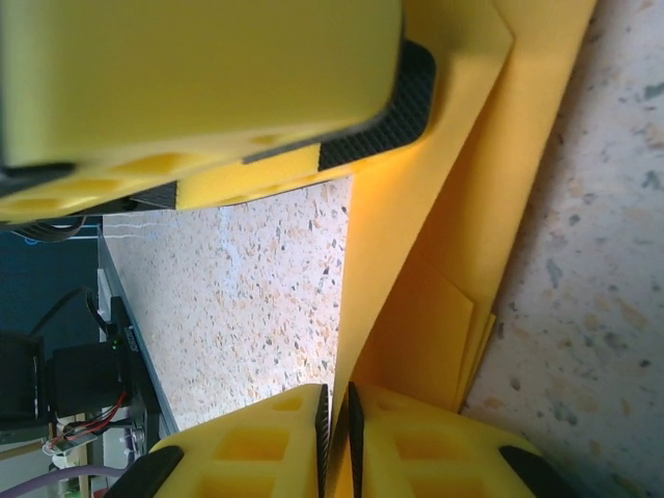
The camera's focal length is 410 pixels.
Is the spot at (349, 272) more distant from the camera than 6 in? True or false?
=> False
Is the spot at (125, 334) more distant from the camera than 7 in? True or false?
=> True
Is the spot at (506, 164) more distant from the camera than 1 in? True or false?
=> True
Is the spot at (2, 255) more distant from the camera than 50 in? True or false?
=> False
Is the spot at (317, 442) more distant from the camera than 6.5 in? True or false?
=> False
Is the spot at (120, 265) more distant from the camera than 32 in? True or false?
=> False
